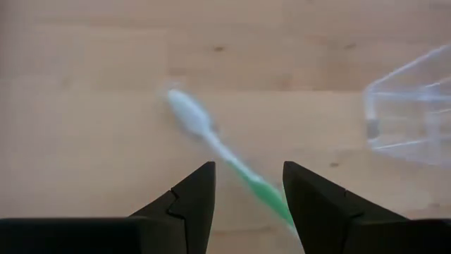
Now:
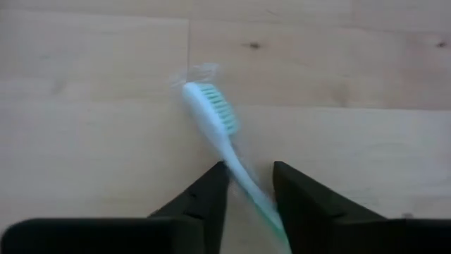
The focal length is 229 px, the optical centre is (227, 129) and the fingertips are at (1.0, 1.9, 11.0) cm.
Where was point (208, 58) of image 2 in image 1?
[183, 60]
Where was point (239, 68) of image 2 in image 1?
[207, 65]
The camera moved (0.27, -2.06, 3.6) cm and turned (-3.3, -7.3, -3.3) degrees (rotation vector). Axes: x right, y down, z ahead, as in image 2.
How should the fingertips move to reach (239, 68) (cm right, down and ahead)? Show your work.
Match in image 1: (207, 65)
Lens distortion: small
Corrected for the turn = (207, 65) rotated by (3.3, 7.3, 3.3) degrees = (240, 50)
Disparity in y = 50 - 68 = -18 px
Pixels from centre = 50 - 129 = -79 px
Depth = (focal length × move down - pixels from centre × move ahead) / disparity = (229 × (-2.06) - (-79) × 3.6) / (-18) = (-471.74 - (-284.4)) / (-18) = -187.34 / (-18) = 10.4 cm
Right of the camera = (x - centre x) × depth / focal length = (239 - 227) × 10.4 / 229 = 0.5 cm
Down from the camera = (y - centre y) × depth / focal length = (68 - 129) × 10.4 / 229 = -2.8 cm
From the fingertips = (right, down, depth) - fingertips = (0.5, -2.8, 10.4) - (1.0, 1.9, 11.0) = (-0.5, -4.7, -0.6) cm
If I closed now, would that point be between the fingertips? no
